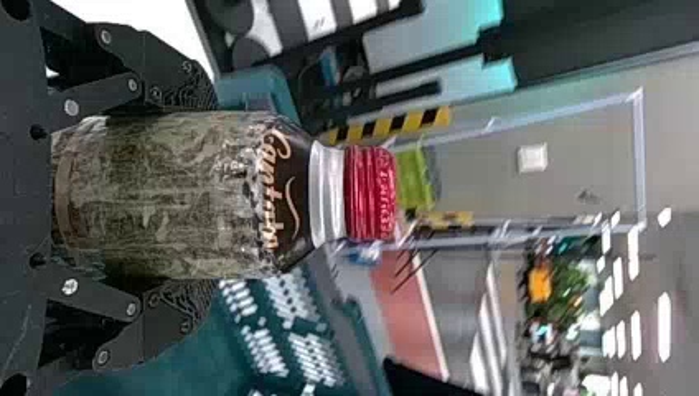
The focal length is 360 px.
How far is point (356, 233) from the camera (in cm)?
14.5
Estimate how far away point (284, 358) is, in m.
0.513
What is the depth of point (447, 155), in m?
2.063
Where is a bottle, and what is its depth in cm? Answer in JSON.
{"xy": [201, 195], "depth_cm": 12.4}
